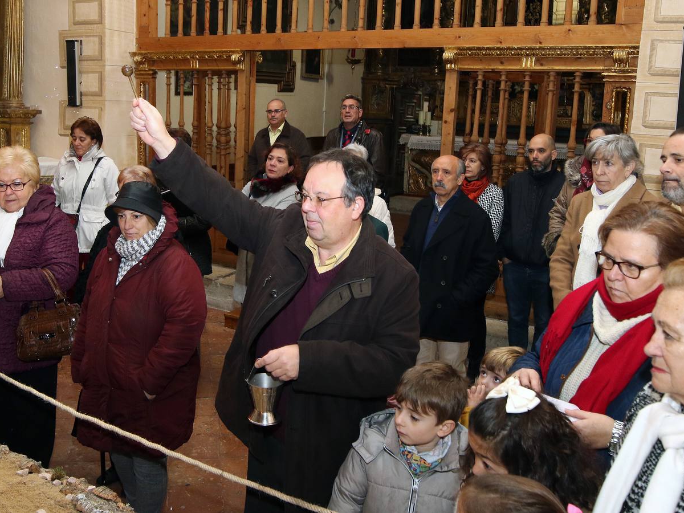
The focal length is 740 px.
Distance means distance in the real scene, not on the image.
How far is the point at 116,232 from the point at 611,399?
2.32 meters

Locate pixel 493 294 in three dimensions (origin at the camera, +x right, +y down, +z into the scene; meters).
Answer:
(1.29, 0.33, 6.29)

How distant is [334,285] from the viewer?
8.32ft

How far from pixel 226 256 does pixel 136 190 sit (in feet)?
15.9

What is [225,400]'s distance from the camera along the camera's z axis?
9.04ft

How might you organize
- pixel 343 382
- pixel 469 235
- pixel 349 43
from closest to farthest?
pixel 343 382 → pixel 469 235 → pixel 349 43

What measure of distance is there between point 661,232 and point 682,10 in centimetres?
372

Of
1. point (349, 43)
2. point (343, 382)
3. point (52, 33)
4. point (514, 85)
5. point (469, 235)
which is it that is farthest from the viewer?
point (514, 85)

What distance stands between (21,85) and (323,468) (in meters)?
7.92

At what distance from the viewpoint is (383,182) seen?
7216mm

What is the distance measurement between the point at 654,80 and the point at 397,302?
3.66 metres

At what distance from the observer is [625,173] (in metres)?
3.85

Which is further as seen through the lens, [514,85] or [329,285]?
[514,85]

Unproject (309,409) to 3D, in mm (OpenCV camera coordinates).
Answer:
(-115, 538, 2606)

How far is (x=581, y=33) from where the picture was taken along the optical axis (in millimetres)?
5580

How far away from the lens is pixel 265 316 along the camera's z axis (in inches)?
100

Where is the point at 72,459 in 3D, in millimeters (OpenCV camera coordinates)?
(-1541, 1157, 4243)

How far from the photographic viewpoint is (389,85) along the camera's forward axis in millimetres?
12596

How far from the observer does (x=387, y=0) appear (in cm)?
1184

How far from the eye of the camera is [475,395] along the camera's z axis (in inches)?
117

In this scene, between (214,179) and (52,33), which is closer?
(214,179)

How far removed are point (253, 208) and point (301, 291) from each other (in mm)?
392

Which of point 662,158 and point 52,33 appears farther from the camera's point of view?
point 52,33
